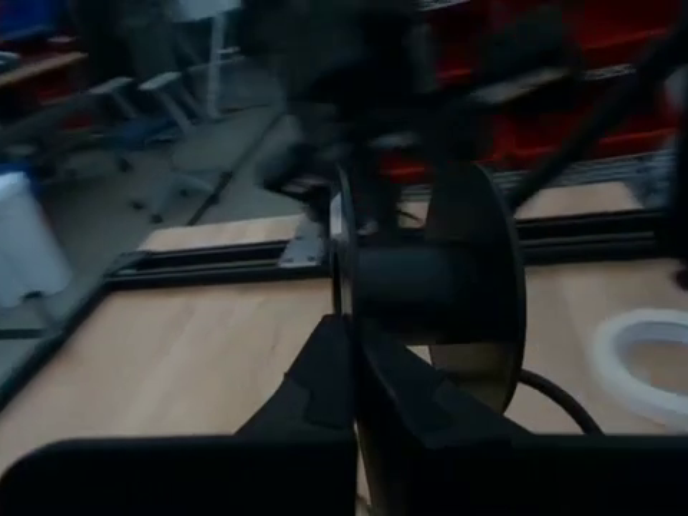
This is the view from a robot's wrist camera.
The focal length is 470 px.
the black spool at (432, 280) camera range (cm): 13.2
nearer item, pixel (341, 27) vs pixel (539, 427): pixel (341, 27)
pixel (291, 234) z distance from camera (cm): 70.7
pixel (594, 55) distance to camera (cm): 162.8
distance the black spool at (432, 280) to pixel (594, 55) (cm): 184.4
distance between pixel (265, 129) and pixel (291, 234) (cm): 348.0
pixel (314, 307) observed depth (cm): 55.5
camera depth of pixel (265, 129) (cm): 396.4
